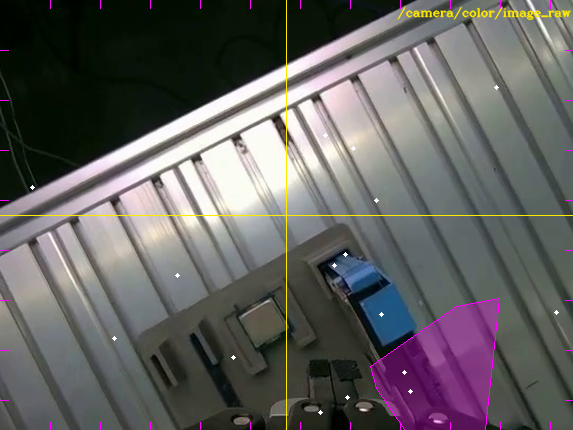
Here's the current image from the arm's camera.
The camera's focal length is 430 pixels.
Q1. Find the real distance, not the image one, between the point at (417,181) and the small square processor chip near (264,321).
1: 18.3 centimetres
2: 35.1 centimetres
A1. 1: 18.3 centimetres

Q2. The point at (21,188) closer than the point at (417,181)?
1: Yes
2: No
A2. 2: No

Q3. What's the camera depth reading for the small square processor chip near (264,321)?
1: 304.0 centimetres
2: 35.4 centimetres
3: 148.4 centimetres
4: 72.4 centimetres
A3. 2: 35.4 centimetres

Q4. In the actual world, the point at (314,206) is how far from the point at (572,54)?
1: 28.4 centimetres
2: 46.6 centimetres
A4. 1: 28.4 centimetres

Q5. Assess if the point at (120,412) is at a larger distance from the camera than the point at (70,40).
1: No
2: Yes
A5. 1: No

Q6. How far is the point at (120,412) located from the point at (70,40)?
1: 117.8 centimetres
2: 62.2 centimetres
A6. 1: 117.8 centimetres

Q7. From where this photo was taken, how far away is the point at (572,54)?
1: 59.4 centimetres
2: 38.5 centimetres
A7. 2: 38.5 centimetres

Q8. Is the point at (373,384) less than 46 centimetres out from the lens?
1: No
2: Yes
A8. 2: Yes

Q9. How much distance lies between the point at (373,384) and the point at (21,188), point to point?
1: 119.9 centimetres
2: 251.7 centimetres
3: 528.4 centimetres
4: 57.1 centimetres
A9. 1: 119.9 centimetres

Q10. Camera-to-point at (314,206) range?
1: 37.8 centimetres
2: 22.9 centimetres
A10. 1: 37.8 centimetres

